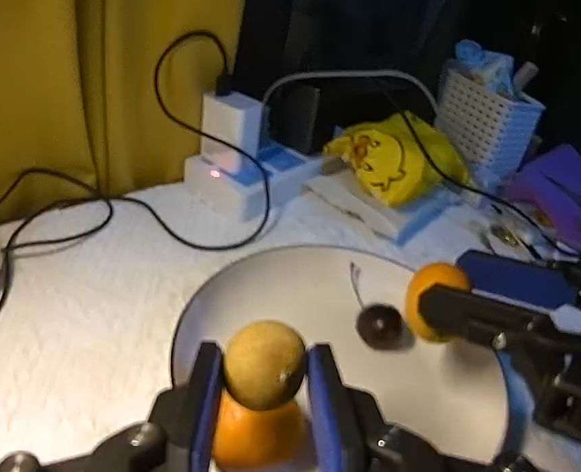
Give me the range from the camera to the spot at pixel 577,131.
79.6 centimetres.
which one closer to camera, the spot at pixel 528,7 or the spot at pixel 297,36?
The spot at pixel 297,36.
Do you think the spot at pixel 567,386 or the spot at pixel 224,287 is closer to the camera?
The spot at pixel 567,386.
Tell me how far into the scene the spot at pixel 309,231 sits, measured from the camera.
32.4 centimetres.
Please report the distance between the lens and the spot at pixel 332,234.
32.7 centimetres.
